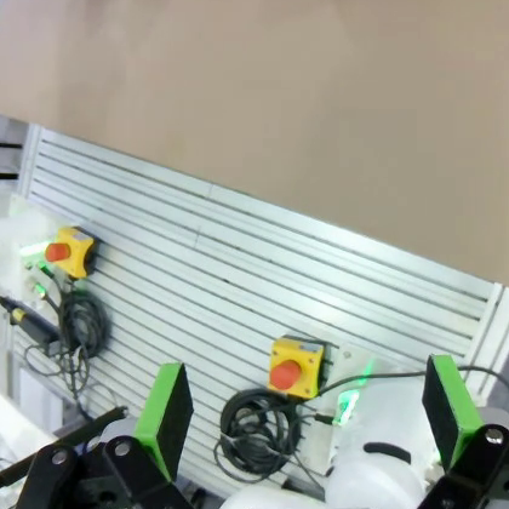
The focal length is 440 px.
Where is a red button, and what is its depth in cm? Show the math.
Location: (285, 373)
Endpoints: (274, 385), (296, 364)
Span in pixels = √((296 − 274)² + (385 − 364)²) = 30 px
Physical span ≈ 4.5 cm
Depth = focal length × physical span / span in pixels = 440 × 4.5 / 30 = 66.0 cm
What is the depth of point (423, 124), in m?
0.473
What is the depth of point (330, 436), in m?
0.671
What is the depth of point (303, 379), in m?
0.624
